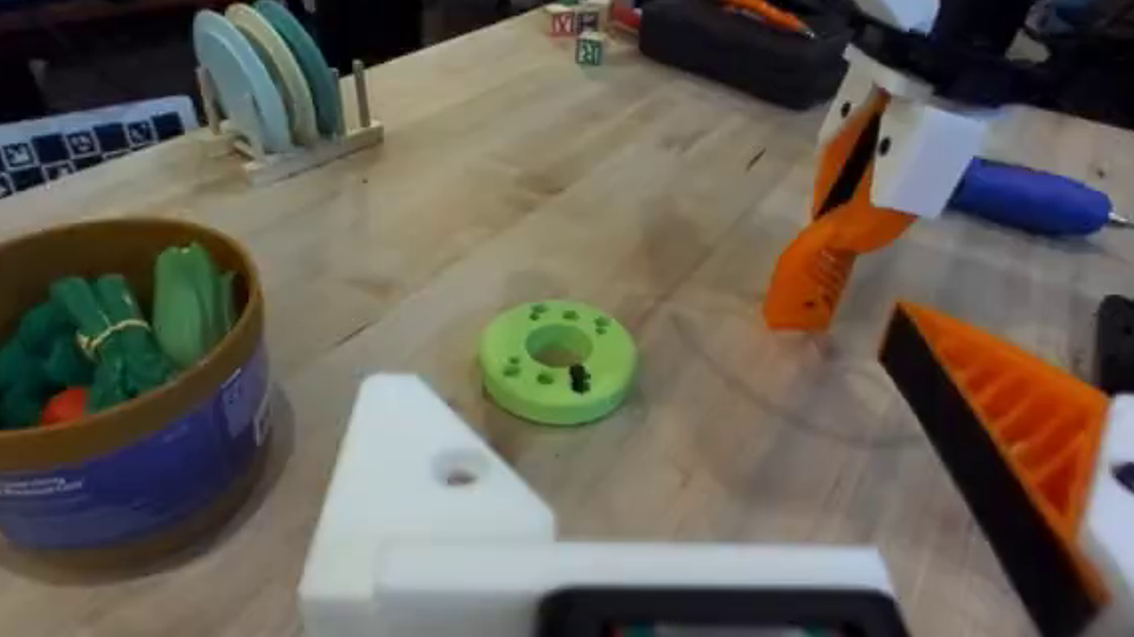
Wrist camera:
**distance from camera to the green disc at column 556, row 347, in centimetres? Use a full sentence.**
The green disc at column 556, row 347 is at a depth of 42.7 cm.

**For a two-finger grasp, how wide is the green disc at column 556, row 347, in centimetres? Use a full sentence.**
Measured across, the green disc at column 556, row 347 comes to 8.5 cm.

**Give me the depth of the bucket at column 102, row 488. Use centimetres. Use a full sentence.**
The bucket at column 102, row 488 lies at roughly 26.2 cm from the camera.

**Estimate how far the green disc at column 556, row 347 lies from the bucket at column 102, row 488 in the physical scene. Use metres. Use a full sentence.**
From the bucket at column 102, row 488 to the green disc at column 556, row 347 it is 0.236 m.

